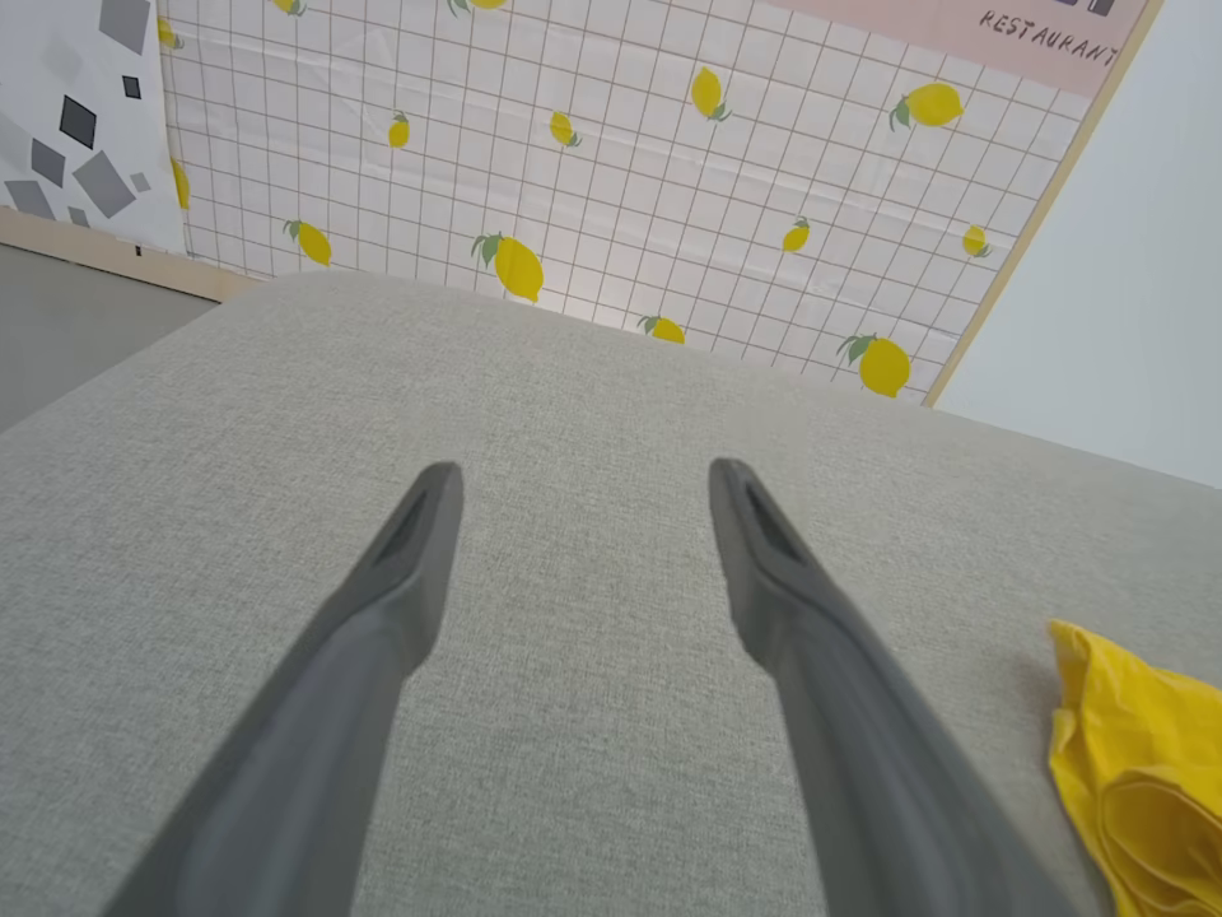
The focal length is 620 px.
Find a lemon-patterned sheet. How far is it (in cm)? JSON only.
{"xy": [723, 176], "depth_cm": 85.8}
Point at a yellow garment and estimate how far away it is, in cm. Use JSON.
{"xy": [1221, 813], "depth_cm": 16.1}
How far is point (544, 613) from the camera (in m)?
0.230
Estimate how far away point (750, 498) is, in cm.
9.3
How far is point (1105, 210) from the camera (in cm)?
94.1
